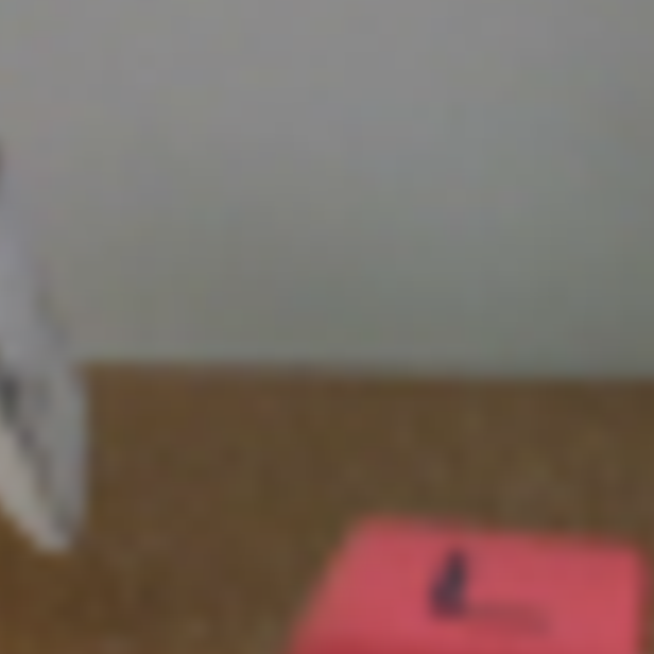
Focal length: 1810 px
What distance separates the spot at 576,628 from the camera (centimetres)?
17.3 centimetres
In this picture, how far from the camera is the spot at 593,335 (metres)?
0.416 metres
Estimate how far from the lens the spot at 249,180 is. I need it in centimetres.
40.9 centimetres
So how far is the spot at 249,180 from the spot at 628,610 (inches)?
9.6 inches
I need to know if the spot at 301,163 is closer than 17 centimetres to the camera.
nope
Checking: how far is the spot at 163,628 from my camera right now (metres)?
0.264 metres
